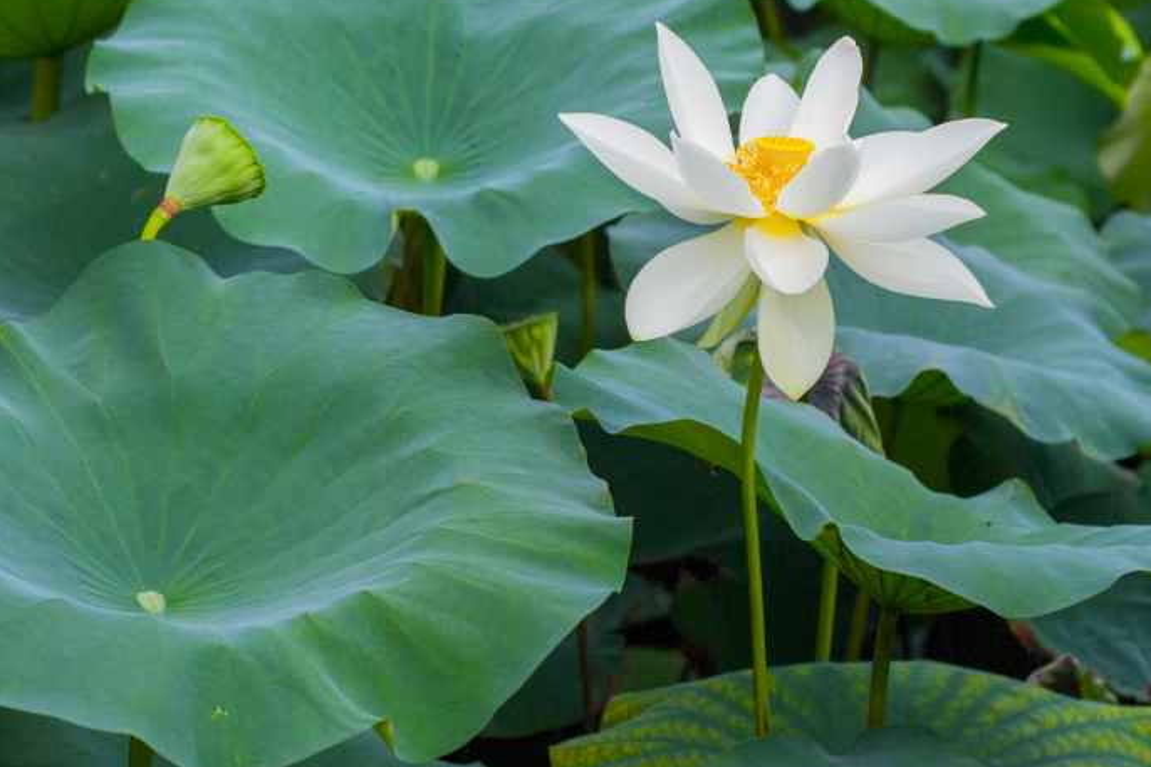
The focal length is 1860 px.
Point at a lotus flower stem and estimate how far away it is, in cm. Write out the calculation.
Location: (755, 549)
Edges: (755, 349), (759, 732)
Apparent size = √((759 - 755)² + (732 - 349)²) = 383 px
Physical size ≈ 18.3 cm
Distance = focal length × physical size / apparent size = 1860 × 18.3 / 383 = 88.9 cm
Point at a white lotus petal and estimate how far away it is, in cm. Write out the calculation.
Location: (911, 269)
Edges: (828, 242), (992, 302)
Apparent size = √((992 - 828)² + (302 - 242)²) = 175 px
Physical size ≈ 7.5 cm
Distance = focal length × physical size / apparent size = 1860 × 7.5 / 175 = 79.7 cm
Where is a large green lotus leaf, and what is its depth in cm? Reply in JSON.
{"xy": [192, 512], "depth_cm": 88.5}
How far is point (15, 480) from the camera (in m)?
0.872
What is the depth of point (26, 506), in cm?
86.3
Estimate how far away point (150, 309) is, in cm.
96.0
